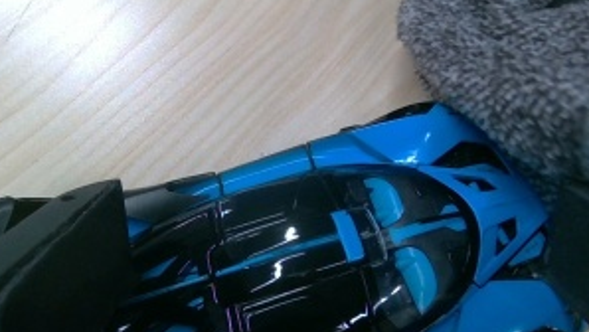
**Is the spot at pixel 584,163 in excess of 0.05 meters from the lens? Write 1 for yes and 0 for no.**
1

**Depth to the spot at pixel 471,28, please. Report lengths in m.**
0.119 meters.

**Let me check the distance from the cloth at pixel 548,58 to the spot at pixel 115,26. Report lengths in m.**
0.157 meters.

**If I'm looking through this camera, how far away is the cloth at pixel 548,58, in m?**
0.099 meters.

